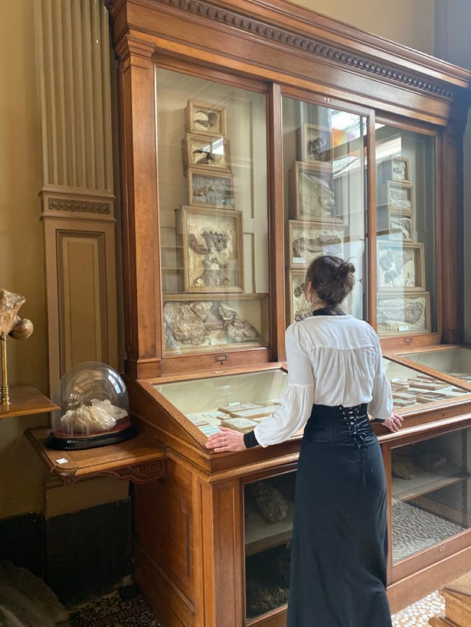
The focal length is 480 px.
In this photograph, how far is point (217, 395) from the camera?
8.17ft

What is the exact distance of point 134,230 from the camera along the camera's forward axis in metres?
2.40

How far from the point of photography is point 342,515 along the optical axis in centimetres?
173

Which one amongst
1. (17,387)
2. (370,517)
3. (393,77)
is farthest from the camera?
(393,77)

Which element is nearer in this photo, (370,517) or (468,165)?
(370,517)

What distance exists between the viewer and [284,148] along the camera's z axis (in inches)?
119

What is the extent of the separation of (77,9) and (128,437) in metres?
2.17

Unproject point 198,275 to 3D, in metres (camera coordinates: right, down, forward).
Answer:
(-0.22, -0.22, 2.76)

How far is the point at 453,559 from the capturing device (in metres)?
2.68

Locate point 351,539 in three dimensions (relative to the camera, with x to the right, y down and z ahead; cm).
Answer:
(42, 82, 174)

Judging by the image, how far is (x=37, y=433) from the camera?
93.4 inches

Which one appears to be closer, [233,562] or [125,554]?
[233,562]

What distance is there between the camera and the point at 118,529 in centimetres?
265

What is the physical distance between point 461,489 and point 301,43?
2.85m

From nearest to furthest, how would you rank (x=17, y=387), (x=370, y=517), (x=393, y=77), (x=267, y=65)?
(x=370, y=517), (x=17, y=387), (x=267, y=65), (x=393, y=77)

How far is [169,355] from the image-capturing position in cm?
256

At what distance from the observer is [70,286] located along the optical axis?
2.50 m

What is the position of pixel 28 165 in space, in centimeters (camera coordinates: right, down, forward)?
(-106, -76, 246)

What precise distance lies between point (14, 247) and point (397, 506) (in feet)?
7.98

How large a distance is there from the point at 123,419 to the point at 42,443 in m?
0.37

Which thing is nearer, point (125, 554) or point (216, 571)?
point (216, 571)

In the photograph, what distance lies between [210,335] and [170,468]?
2.86 feet

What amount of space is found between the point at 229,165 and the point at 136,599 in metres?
2.50
